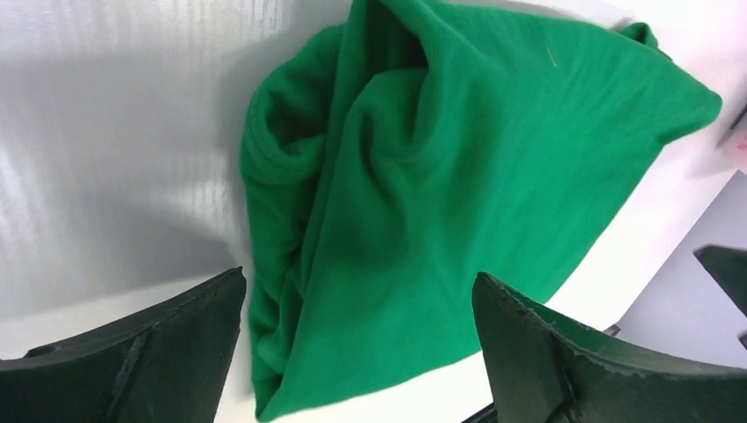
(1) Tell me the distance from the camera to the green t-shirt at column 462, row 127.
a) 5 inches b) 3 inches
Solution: a) 5 inches
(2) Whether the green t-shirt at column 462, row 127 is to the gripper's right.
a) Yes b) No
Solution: a) Yes
